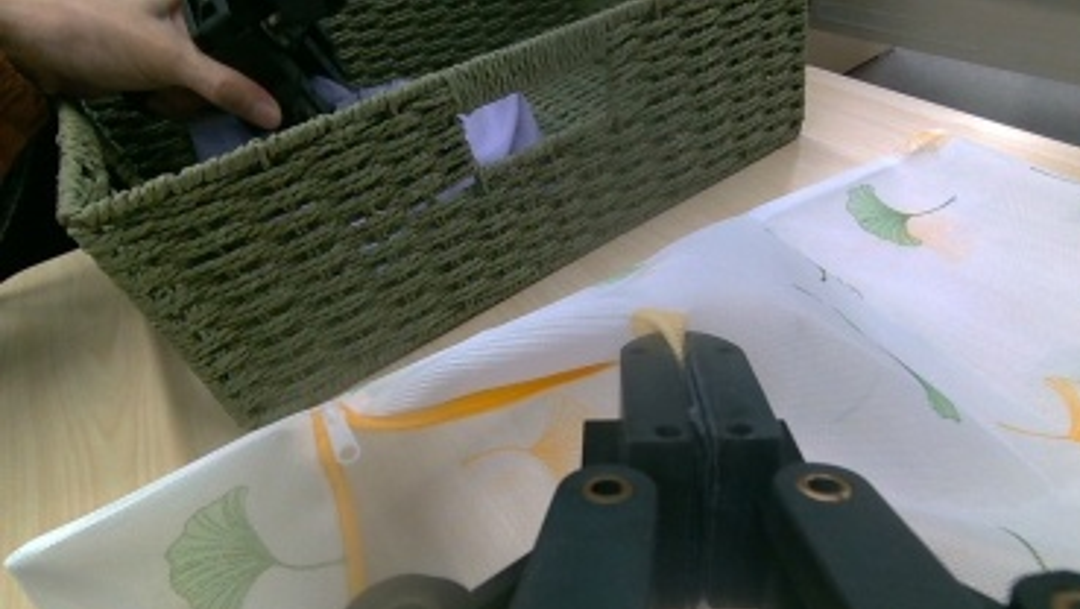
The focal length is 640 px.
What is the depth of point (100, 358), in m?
0.37
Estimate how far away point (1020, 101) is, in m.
1.20
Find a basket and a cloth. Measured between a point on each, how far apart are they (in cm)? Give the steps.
Basket: at (294, 256), depth ≈ 27.1 cm
Cloth: at (979, 317), depth ≈ 28.8 cm
Difference in the image plane ≈ 30.3 cm
Depth difference = 28.8 − 27.1 = 1.7 cm
Straight-line distance = √(difference in the image plane² + depth difference²) = √(30.3² + 1.7²) = 30.3 cm
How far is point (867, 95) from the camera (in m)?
0.45
